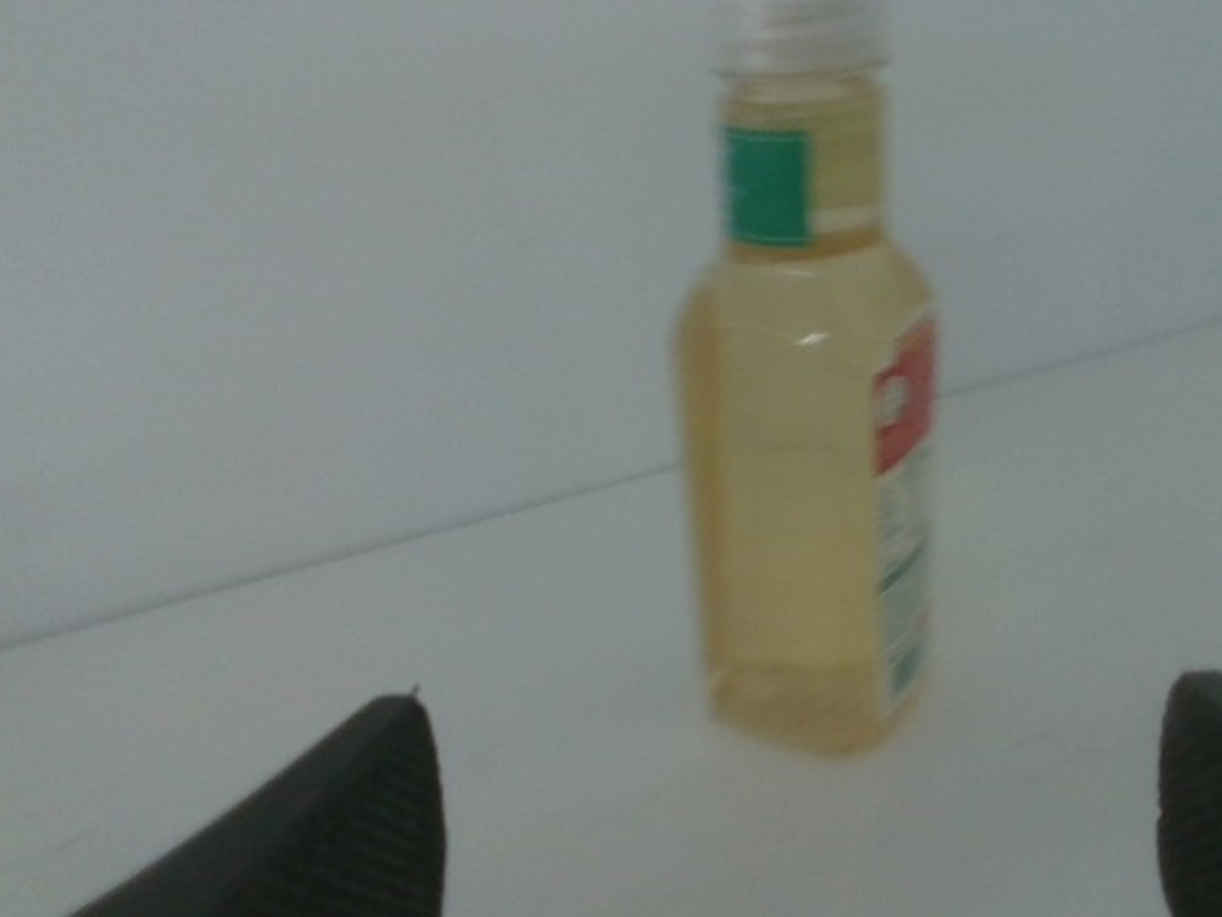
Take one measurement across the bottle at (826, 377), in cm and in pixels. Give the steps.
True size ≈ 6.6 cm
Endpoints: (680, 377), (936, 377)
Size in the image = 936 - 680 = 256 px
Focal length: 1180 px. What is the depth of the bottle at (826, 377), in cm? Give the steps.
Distance from the camera = focal length * true size / size in the image = 1180 * 6.6 / 256 = 30.4 cm
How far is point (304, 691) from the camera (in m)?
0.379
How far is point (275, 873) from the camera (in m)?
0.086
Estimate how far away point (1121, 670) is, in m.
0.378
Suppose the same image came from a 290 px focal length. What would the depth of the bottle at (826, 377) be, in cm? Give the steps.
Distance from the camera = focal length * true size / size in the image = 290 * 6.6 / 256 = 7.5 cm
